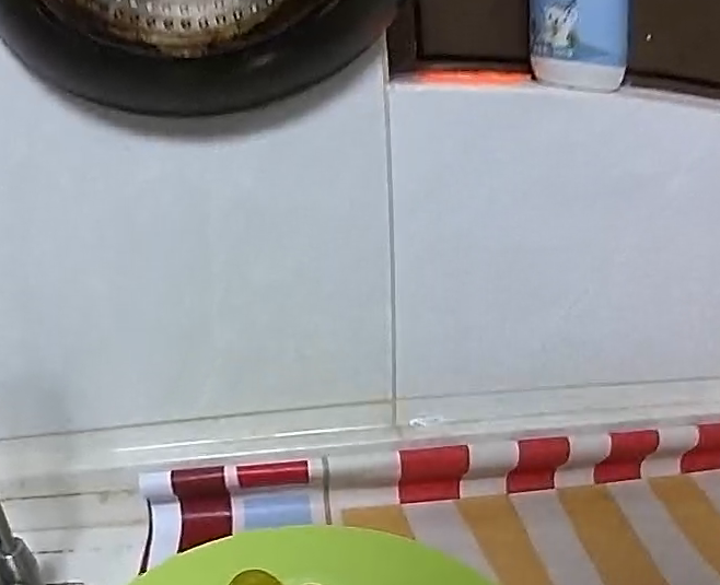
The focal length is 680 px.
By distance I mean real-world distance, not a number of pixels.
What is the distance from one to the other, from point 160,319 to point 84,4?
182 millimetres

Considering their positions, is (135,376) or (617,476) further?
(617,476)

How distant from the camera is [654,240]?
1.305ft

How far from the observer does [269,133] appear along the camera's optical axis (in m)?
0.349

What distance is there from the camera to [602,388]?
0.424 meters

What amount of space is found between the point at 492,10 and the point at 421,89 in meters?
0.110

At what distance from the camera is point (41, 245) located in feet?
1.140

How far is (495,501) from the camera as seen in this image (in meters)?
0.403

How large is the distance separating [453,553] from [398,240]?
17.9 centimetres

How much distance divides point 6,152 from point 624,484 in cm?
43.2

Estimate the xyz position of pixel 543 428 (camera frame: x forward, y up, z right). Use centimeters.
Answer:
(41.0, -8.2, 11.7)

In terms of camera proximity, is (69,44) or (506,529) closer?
(69,44)

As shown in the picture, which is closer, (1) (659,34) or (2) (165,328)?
(2) (165,328)

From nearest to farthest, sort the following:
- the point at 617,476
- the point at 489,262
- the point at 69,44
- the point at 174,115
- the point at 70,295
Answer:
the point at 69,44 → the point at 174,115 → the point at 70,295 → the point at 489,262 → the point at 617,476

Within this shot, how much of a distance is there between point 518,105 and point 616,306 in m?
0.141

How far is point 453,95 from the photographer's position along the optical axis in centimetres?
35.5

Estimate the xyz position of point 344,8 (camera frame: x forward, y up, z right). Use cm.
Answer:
(30.1, 13.7, -0.5)

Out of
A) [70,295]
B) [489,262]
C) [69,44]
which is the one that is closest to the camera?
[69,44]

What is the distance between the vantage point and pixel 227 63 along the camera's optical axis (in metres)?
0.304

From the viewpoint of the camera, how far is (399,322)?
1.287 ft

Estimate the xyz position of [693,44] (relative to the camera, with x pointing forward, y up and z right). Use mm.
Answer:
(432, 195, 243)

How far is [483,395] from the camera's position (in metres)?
0.414

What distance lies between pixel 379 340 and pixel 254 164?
12.5cm
